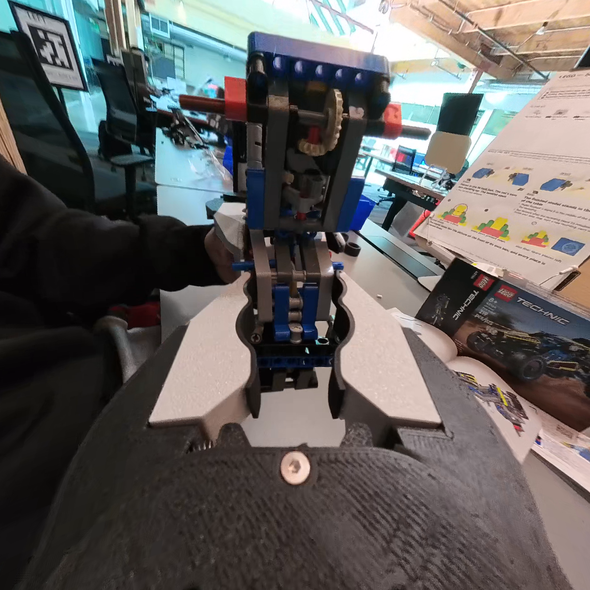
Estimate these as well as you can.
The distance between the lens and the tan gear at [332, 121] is 89 mm.
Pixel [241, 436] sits 58 mm from the camera.
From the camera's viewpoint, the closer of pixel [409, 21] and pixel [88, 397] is pixel [88, 397].
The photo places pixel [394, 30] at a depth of 4770 mm.
